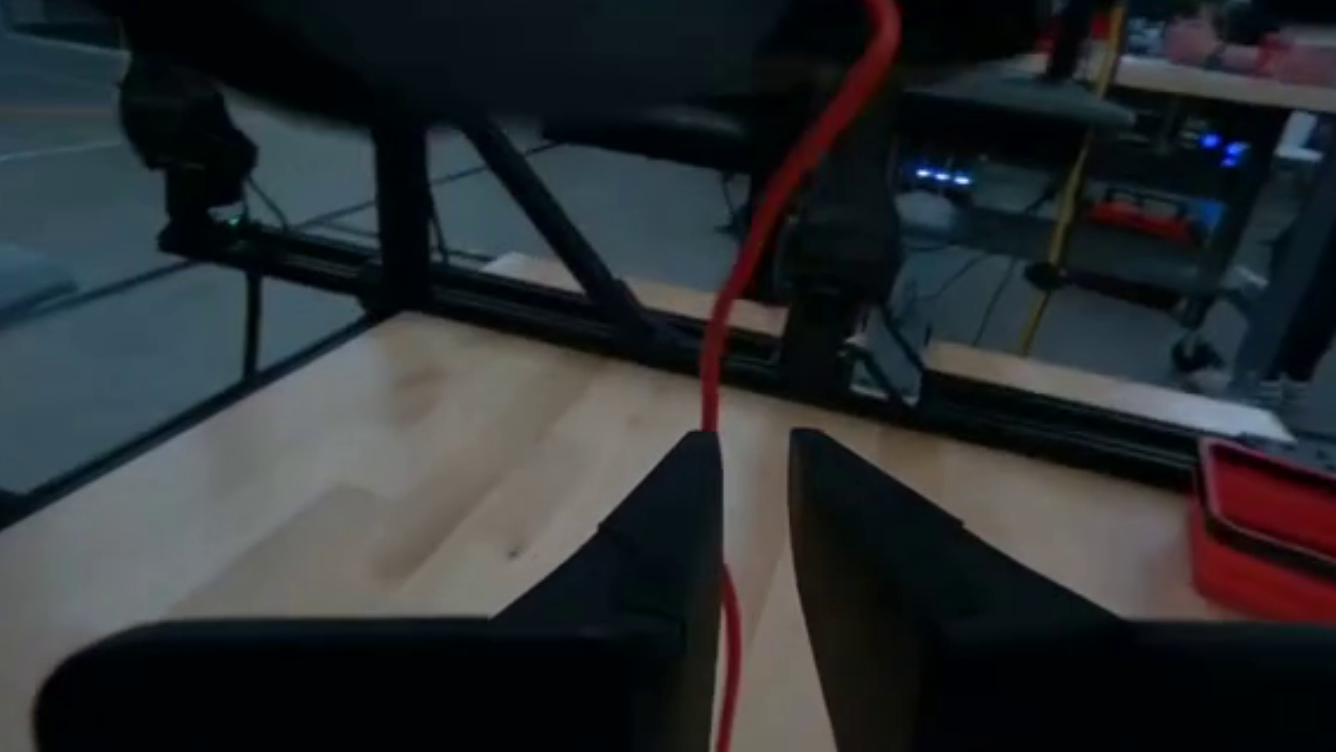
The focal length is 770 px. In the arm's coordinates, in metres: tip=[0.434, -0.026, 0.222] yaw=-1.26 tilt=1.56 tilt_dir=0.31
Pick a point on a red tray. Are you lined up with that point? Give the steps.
Red tray: pixel (1280, 571)
Going straight down, the gripper lands: below the image
Offset right in the image ≈ 0.332 m
Offset up in the image ≈ 0.233 m
Image right, in the arm's axes = (cos(yaw), sin(yaw)) = (cos(-1.26), sin(-1.26)) = (0.306, -0.952)
Image up, in the arm's axes = (-sin(yaw), cos(yaw)) = (0.952, 0.306)
Move = offset right * image right + offset up * image up = 0.332 * (0.306, -0.952) + 0.233 * (0.952, 0.306) = (0.323, -0.245) m
New position = tip + move = (0.434, -0.026) + (0.323, -0.245) = (0.757, -0.271) m
Length of the move = sqrt(0.323^2 + (-0.245)^2) = 0.405 m
Lined up (within 0.02 m)? 0.405 >= 0.02, so no
